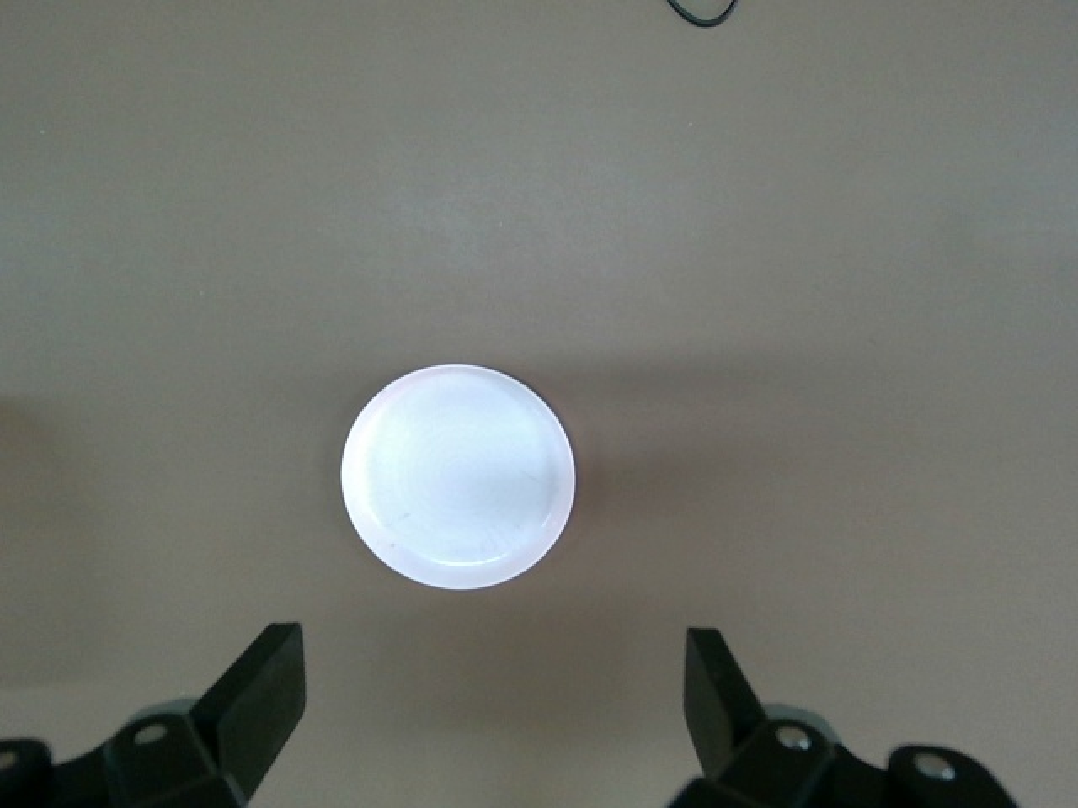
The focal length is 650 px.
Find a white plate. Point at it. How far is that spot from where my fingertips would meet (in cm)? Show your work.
Where the fingertips would meet: at (500, 644), depth: about 16.4 cm
White plate: at (458, 475), depth: about 53.1 cm
Ahead = object depth - fingertip depth = 53.1 - 16.4 = 36.7 cm
Right of the fingertips: about -5.8 cm
Down from the fingertips: about -0.4 cm
Total distance = sqrt(ahead^2 + right^2 + down^2) = sqrt(36.7^2 + (-5.8)^2 + (-0.4)^2) = 37.2 cm
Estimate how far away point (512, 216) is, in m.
0.497
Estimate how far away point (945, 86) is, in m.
0.481
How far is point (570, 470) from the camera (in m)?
0.517
